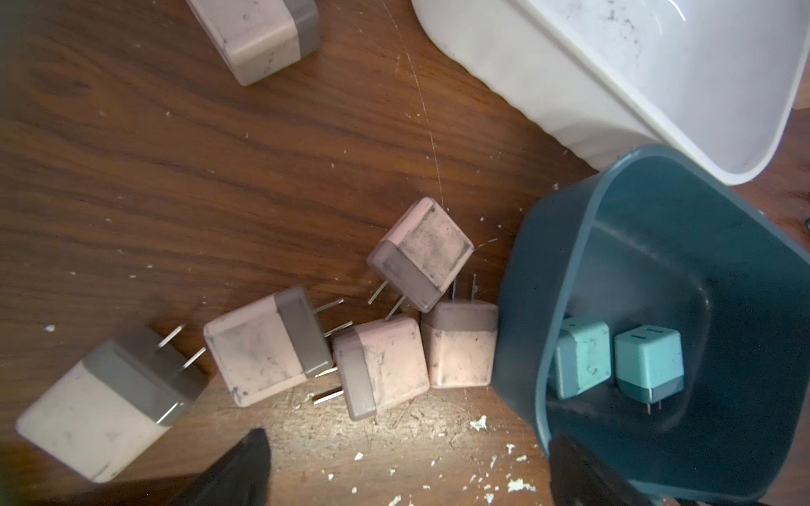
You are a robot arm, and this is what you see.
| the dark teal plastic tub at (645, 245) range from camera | 8.8 in. |
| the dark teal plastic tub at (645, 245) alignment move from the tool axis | Right by 7.5 in, then up by 0.1 in. |
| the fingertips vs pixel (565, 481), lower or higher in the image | Higher. |
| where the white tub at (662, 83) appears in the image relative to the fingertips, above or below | Above. |
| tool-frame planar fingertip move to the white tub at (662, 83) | Right by 7.8 in, then up by 4.3 in. |
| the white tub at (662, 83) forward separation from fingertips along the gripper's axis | 7.6 in. |
